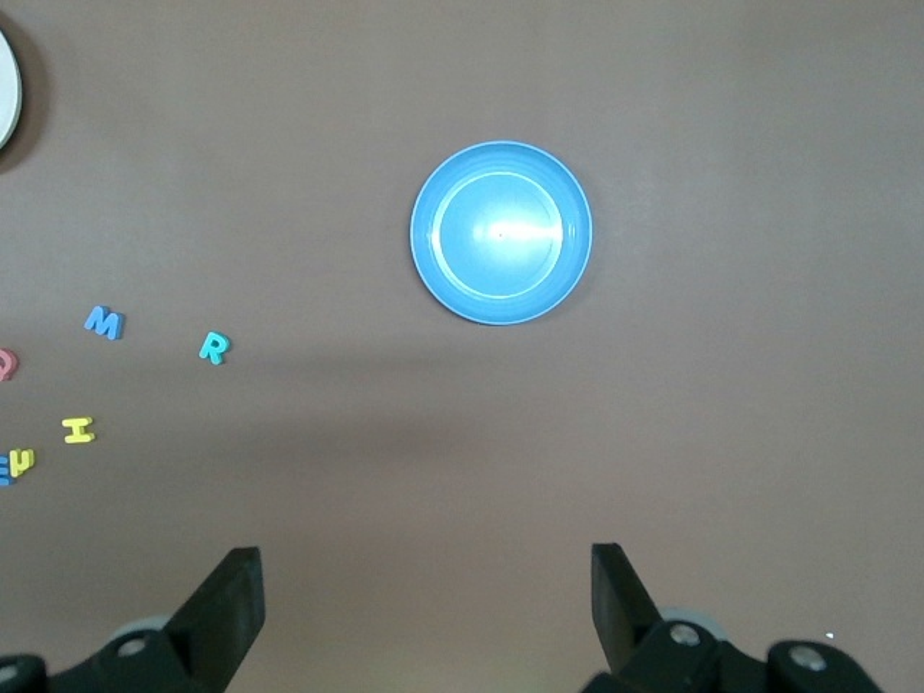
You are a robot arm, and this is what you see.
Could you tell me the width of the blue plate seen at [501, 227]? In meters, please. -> 0.196
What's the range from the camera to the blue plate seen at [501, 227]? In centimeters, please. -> 62.4
